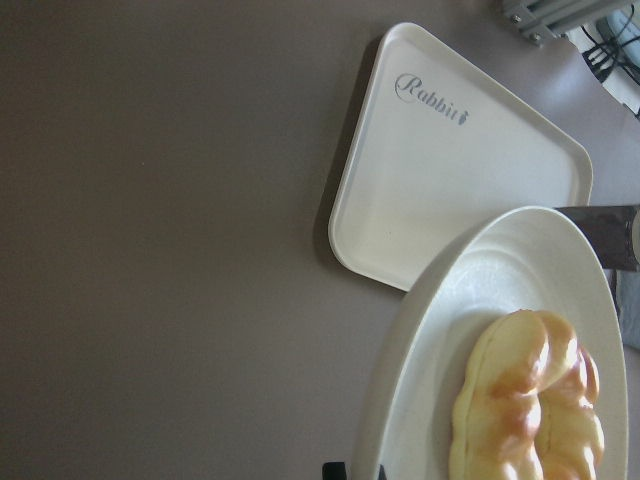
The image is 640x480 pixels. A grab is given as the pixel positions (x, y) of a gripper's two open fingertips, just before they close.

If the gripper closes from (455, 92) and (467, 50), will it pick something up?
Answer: No

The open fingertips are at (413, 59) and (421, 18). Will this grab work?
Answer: Yes

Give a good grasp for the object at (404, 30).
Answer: [[344, 115], [371, 132]]

